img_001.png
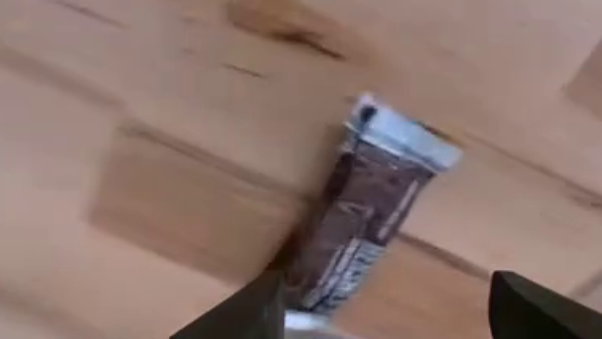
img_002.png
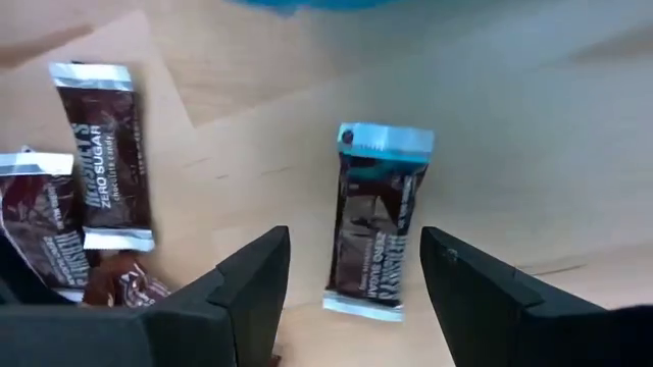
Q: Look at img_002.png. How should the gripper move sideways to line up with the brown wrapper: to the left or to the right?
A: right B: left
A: B
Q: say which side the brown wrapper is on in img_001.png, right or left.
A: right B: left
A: A
